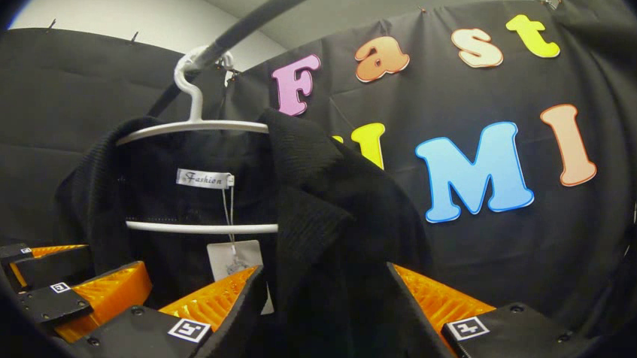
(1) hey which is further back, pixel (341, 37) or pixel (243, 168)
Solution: Farther: pixel (341, 37)
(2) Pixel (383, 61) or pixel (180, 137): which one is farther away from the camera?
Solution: Pixel (383, 61) lies farther out.
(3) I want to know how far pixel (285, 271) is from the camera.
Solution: It's roughly 4.8 in from the lens.
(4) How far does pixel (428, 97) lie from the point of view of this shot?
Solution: I'd estimate 27.0 in.
